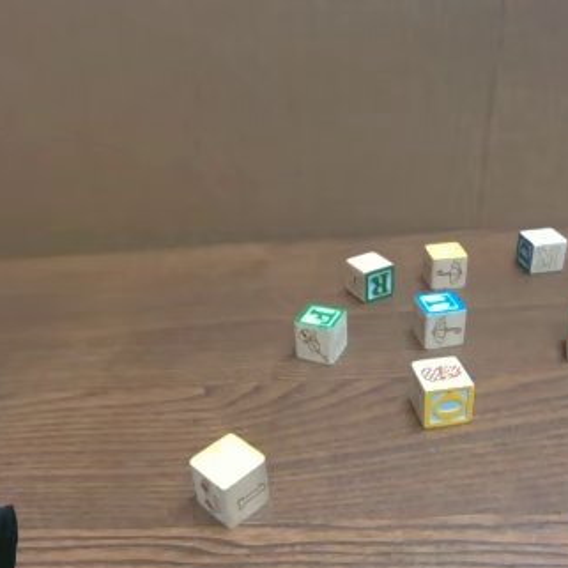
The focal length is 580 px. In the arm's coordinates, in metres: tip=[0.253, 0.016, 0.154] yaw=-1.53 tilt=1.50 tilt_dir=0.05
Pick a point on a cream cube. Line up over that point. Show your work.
Cream cube: pixel (229, 466)
Spot straight below the gripper: below the image
Gap right in the image: about -0.036 m
Gap up in the image: about 0.154 m
Image right, in the arm's axes = (cos(yaw), sin(yaw)) = (cos(-1.53), sin(-1.53)) = (0.041, -0.999)
Image up, in the arm's axes = (-sin(yaw), cos(yaw)) = (0.999, 0.041)
Move = gap right * image right + gap up * image up = -0.036 * (0.041, -0.999) + 0.154 * (0.999, 0.041) = (0.152, 0.042) m
Target = tip + move = (0.253, 0.016) + (0.152, 0.042) = (0.405, 0.058) m
Distance to move = sqrt(0.152^2 + 0.042^2) = 0.158 m
Lined up before moving (within 0.02 m)? 0.158 >= 0.02, so no
